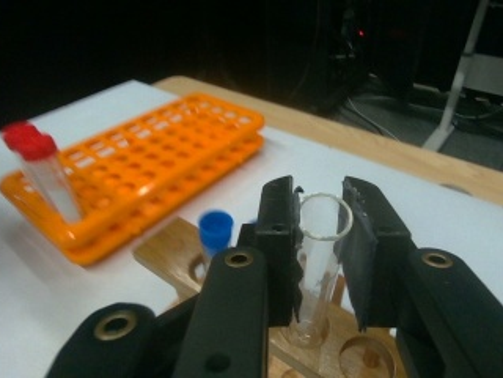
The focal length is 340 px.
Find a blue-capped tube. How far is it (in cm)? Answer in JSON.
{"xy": [216, 232], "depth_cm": 15.6}
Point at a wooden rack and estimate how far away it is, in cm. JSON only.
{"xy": [179, 254], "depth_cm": 19.0}
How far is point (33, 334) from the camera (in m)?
0.24
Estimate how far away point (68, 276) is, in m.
0.28
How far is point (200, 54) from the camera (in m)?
1.64
